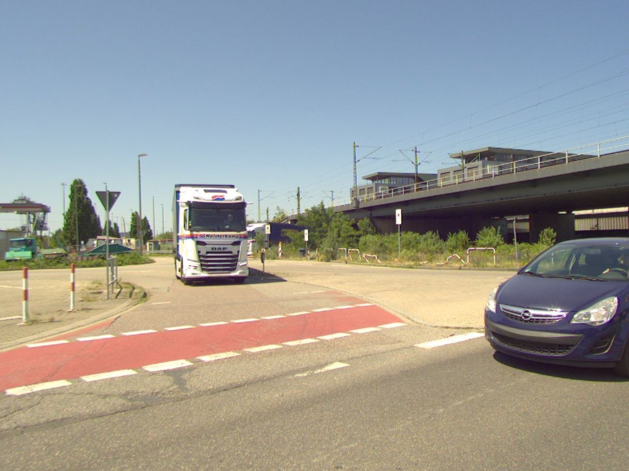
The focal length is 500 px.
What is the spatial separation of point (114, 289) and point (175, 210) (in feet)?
22.0

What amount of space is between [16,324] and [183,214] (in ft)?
38.1

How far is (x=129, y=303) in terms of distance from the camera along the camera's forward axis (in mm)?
12590

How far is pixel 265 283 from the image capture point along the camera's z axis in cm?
1950

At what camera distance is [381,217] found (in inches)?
2812

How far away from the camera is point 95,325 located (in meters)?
8.87

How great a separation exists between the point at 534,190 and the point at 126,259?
1399 inches

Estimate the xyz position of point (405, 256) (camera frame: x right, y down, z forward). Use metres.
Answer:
(6.33, 1.38, 34.97)

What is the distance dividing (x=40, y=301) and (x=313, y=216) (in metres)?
40.9

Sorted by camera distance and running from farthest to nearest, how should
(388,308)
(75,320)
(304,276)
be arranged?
(304,276) > (388,308) > (75,320)

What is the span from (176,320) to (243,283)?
1028 cm

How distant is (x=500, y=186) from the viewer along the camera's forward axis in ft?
150

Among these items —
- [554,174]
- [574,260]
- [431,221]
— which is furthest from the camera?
[431,221]

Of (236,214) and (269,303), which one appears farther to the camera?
(236,214)

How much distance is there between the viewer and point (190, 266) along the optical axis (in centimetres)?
1946

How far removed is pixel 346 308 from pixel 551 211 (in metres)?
64.7

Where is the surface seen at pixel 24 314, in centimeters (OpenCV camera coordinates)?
(-616, 162, 1059)

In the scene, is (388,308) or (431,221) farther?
(431,221)

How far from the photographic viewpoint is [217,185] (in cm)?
2213

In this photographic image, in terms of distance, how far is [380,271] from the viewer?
86.4 ft

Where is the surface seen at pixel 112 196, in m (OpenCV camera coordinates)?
(-7.14, -1.30, 17.57)

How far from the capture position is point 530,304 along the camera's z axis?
557cm

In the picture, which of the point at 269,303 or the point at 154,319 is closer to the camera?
the point at 154,319
